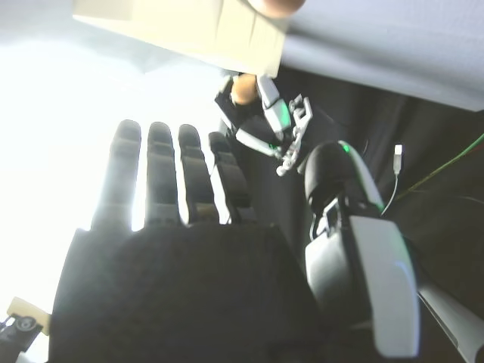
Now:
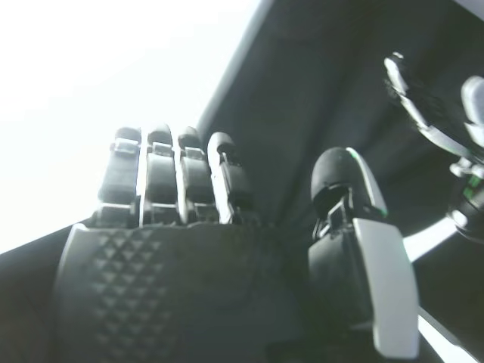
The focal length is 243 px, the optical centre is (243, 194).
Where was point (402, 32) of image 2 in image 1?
[332, 107]
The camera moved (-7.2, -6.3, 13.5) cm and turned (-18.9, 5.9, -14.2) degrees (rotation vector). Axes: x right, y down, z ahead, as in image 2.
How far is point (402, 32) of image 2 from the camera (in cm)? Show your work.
Match in image 1: (332, 107)
Lens distortion: too large to triangulate
Depth: about 52.3 cm
